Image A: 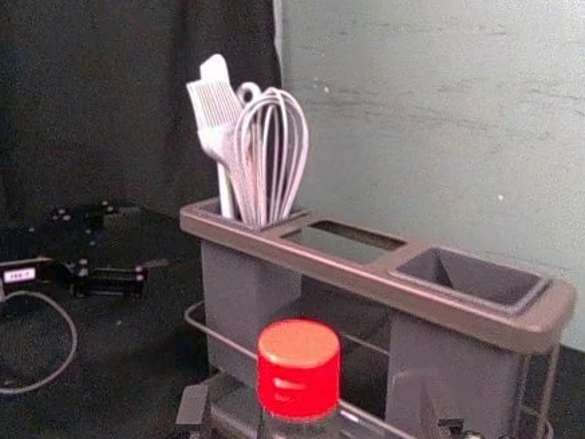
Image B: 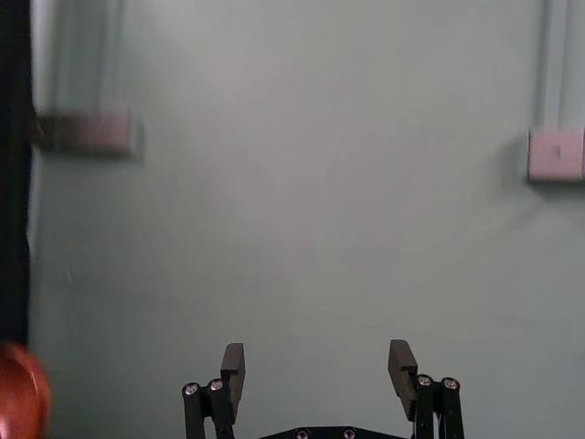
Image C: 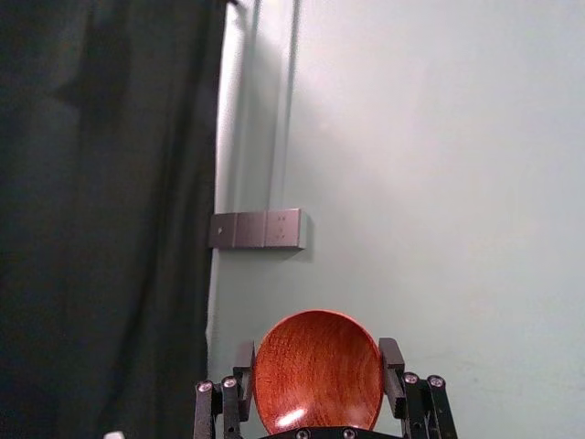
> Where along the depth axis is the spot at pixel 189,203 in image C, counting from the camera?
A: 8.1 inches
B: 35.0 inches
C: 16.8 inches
B
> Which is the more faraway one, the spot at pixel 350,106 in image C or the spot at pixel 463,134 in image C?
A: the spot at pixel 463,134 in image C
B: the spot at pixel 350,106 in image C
B
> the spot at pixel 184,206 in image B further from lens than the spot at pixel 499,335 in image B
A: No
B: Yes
B
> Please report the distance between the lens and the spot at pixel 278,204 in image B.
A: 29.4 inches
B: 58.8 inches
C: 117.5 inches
A
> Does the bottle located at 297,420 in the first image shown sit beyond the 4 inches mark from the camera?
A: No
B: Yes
B
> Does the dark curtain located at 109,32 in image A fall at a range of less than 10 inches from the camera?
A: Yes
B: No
B
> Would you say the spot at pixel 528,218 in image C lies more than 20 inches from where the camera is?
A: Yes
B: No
A
